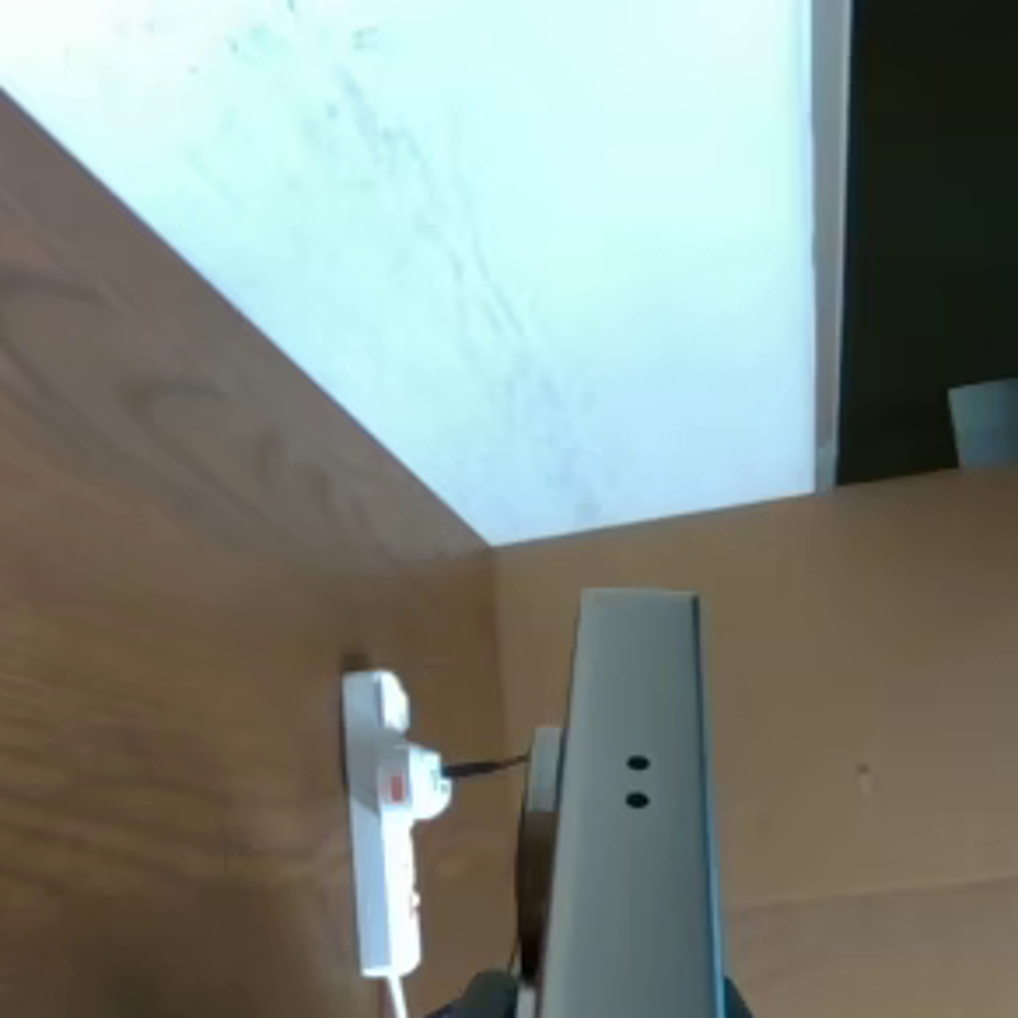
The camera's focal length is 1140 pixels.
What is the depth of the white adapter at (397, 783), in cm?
79.2
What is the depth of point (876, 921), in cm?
109.0
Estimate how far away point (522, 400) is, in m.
0.915
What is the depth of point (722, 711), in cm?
116.1
